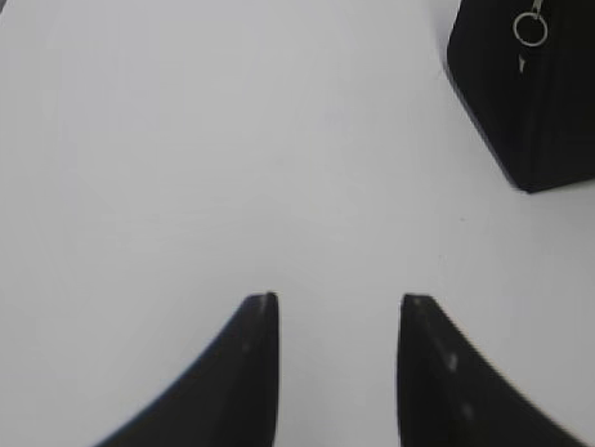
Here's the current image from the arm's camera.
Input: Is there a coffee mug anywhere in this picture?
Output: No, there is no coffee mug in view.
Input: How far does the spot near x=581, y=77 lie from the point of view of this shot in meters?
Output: about 0.35 metres
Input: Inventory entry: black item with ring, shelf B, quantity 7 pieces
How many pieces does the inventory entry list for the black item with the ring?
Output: The entry lists 7 pieces.
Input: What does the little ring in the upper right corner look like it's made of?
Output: Shiny metal
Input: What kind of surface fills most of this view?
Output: A plain, pale grey-white surface
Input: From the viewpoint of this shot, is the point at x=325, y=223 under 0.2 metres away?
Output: no
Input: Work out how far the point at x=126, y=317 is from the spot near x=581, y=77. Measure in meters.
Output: about 0.29 metres
